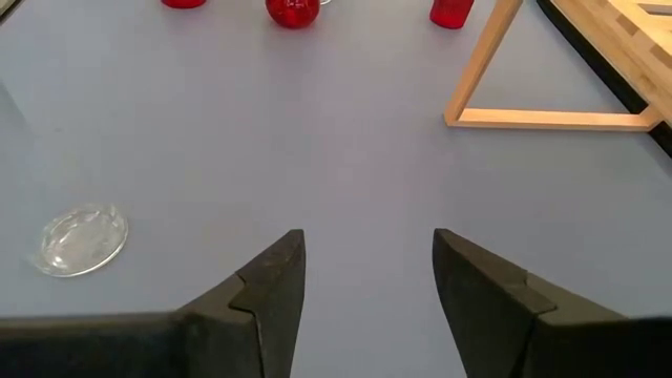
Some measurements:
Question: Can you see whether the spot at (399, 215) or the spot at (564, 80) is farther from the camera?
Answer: the spot at (564, 80)

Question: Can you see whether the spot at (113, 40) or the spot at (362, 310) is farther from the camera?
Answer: the spot at (113, 40)

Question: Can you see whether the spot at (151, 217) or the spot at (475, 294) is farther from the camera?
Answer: the spot at (151, 217)

